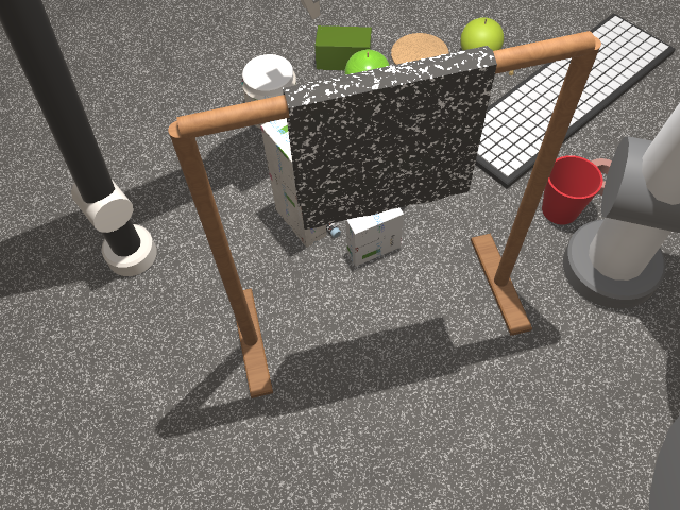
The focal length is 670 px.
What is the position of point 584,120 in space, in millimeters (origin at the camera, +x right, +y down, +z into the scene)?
(399, -219, 1114)

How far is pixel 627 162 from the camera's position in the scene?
2.555 feet

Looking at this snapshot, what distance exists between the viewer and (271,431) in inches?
34.41

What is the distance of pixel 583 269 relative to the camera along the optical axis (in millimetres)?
947

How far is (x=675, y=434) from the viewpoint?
0.419m

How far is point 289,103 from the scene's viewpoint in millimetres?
556

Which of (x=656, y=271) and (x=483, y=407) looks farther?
(x=656, y=271)

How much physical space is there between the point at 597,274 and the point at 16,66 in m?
1.072

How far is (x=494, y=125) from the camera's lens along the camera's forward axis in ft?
3.640

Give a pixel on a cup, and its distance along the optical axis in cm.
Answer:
[573,184], 102.5 cm

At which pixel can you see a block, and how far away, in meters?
(340,45), 1.160 meters

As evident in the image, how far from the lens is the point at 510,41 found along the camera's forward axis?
4.045 ft

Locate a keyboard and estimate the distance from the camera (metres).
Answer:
[540, 91], 1.145 metres

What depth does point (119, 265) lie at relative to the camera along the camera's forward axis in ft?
3.186

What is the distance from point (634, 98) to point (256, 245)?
0.685 meters

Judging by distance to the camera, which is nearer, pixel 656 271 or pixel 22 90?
pixel 656 271

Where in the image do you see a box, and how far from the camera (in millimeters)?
(374, 235), 949 millimeters

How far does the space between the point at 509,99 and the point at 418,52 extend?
0.195 meters

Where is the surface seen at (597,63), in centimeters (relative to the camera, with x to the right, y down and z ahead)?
(44.3, -33.0, 117.6)

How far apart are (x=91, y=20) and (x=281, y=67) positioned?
471 mm
